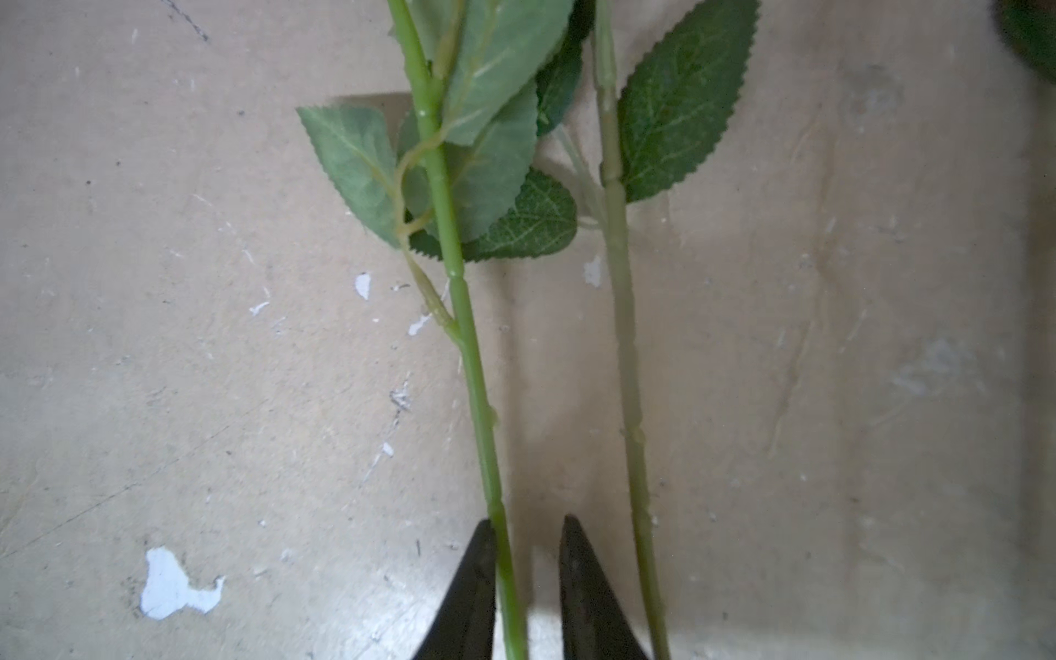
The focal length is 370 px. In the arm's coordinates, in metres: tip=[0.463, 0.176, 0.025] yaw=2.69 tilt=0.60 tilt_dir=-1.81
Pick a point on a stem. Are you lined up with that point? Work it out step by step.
Stem: pixel (423, 90)
Going straight down, the gripper lands at: (533, 525)
Gap right in the image ≈ -0.023 m
Gap up in the image ≈ 0.103 m
Image right, in the arm's axes = (cos(yaw), sin(yaw)) = (cos(2.69), sin(2.69)) = (-0.900, 0.436)
Image up, in the arm's axes = (-sin(yaw), cos(yaw)) = (-0.436, -0.900)
Move = gap right × image right + gap up × image up = -0.023 × (-0.900, 0.436) + 0.103 × (-0.436, -0.900) = (-0.024, -0.103) m
Goal = tip + move = (0.463, 0.176) + (-0.024, -0.103) = (0.439, 0.073) m
Length of the move = √((-0.024)² + (-0.103)²) = 0.106 m
Lined up (within 0.02 m)? 0.106 ≥ 0.02, so no
